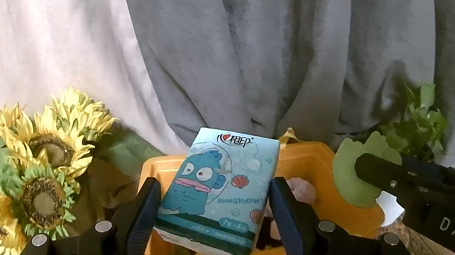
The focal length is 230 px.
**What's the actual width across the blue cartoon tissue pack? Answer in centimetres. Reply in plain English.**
My estimate is 4.9 centimetres.

